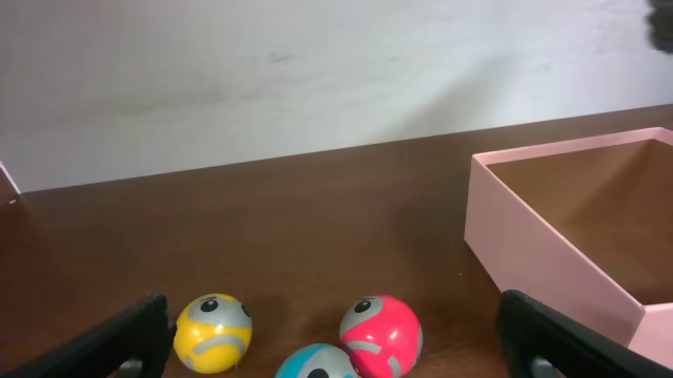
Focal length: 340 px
Question: How far does the camera sit from the plain pale wall at pixel (314, 72)? No need to be exact.
Answer: Its depth is about 0.57 metres.

Question: distance from camera to the point at (633, 205)? No need to be exact.
Answer: Its depth is about 0.35 metres.

Question: What is the distance between the plain pale wall at pixel (314, 72) and the point at (369, 109), measured point to point? No need to be exact.
Answer: It's about 0.11 metres.

Question: At what distance from the camera does the point at (603, 350) appear? No need to be exact.
Answer: 0.06 metres, roughly.

